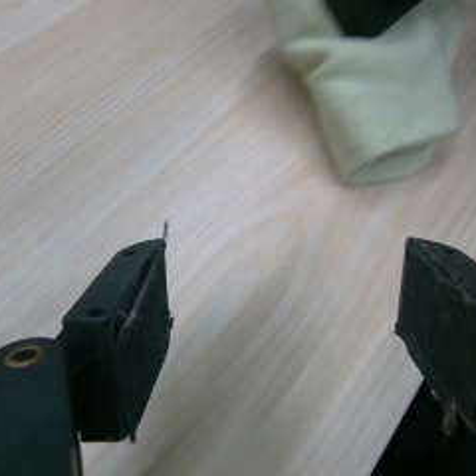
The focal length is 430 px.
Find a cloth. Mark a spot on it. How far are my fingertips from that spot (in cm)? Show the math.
Where the fingertips would meet: pixel (288, 266), depth ≈ 11.4 cm
Cloth: pixel (375, 94), depth ≈ 15.3 cm
Forward = object depth - fingertip depth = 15.3 - 11.4 = 3.9 cm
Right of the fingertips ≈ 3.5 cm
Down from the fingertips ≈ -5.9 cm
Distance = √(forward² + right² + down²) = √(3.9² + 3.5² + (-5.9)²) = 7.9 cm
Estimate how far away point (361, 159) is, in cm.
15.4
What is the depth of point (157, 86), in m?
0.168
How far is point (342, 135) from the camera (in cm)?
15.6
